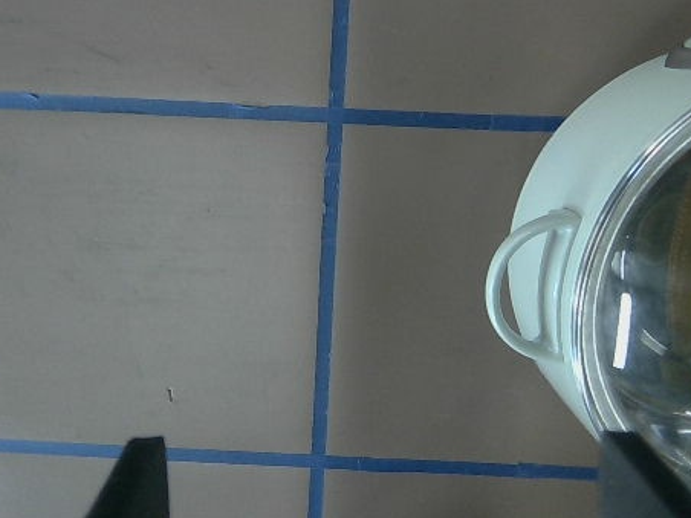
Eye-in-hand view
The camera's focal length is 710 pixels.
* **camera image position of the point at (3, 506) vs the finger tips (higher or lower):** Lower.
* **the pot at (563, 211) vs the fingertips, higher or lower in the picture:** Higher.
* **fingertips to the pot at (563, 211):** 8.4 in.
